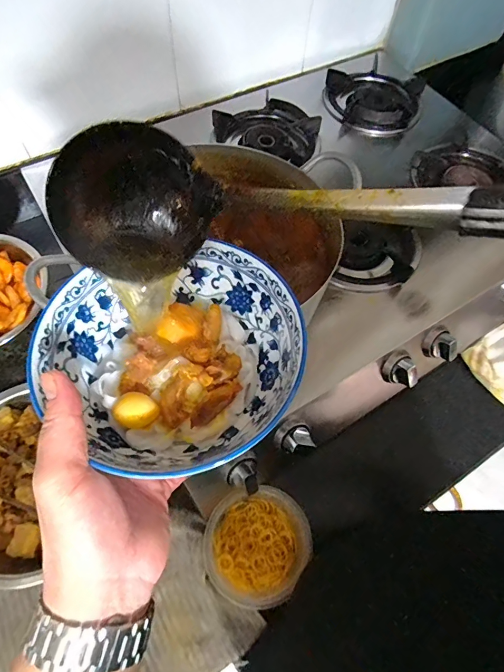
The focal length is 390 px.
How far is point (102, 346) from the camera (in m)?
0.231
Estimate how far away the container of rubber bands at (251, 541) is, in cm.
50.8
